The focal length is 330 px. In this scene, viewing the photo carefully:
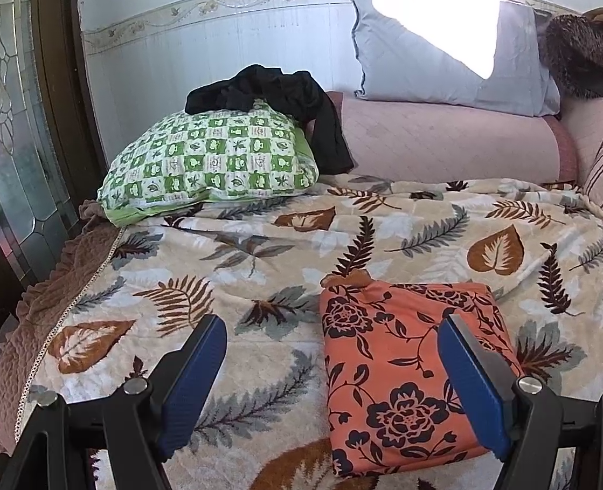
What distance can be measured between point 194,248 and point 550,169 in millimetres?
942

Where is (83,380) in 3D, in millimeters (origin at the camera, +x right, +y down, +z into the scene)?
(-327, 202, 382)

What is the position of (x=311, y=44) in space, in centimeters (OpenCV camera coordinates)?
(2.1, -63.3, 90.9)

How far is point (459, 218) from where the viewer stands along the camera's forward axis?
0.672 metres

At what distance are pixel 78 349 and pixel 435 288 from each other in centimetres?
57.3

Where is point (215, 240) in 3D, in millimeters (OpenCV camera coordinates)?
(-177, -9, 668)

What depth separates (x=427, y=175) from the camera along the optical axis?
2.569 ft

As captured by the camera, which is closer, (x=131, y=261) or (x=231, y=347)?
(x=231, y=347)

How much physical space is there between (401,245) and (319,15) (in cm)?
76.6

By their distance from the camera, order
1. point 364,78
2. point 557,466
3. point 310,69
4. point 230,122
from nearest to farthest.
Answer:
point 557,466, point 230,122, point 364,78, point 310,69

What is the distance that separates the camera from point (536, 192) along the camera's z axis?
71.3 cm

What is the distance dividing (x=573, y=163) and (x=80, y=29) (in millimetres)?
1745

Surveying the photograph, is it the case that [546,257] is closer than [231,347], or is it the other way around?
[231,347]

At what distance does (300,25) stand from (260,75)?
0.280 metres

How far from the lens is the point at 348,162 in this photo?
0.798 m

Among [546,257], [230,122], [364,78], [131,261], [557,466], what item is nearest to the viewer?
[557,466]

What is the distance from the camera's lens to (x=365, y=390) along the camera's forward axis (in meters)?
0.317

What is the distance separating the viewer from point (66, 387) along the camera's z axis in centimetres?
36.8

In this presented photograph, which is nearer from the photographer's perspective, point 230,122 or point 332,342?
point 332,342

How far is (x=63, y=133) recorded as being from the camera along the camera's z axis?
91.8 centimetres

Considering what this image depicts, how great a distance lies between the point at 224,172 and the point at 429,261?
45.5 cm

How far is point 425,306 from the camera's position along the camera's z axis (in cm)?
42.6

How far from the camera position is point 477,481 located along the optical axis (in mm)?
252
